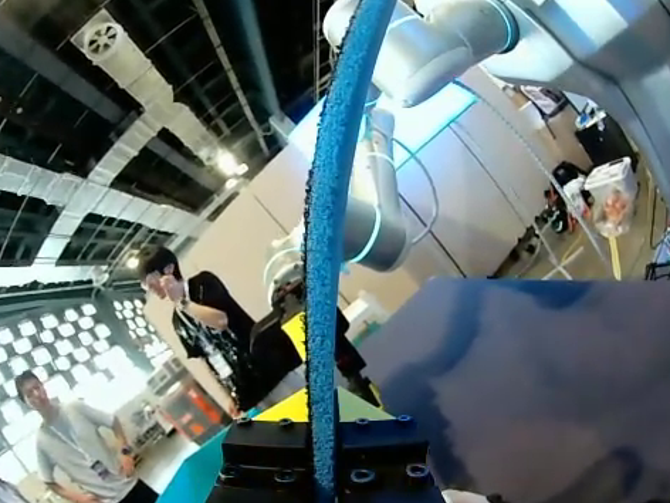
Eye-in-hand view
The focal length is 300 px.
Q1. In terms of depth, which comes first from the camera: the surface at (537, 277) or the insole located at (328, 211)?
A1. The insole located at (328, 211) is nearer the lens.

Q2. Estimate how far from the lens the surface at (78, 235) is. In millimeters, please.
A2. The surface at (78, 235) sits about 4445 millimeters away.

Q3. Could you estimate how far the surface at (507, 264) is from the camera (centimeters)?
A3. It's roughly 226.5 centimeters from the lens.

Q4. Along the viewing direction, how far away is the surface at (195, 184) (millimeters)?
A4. The camera is 6470 millimeters from the surface at (195, 184).

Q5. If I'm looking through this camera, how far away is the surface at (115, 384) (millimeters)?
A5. Looks like 5089 millimeters.

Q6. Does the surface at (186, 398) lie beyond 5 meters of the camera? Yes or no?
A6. no

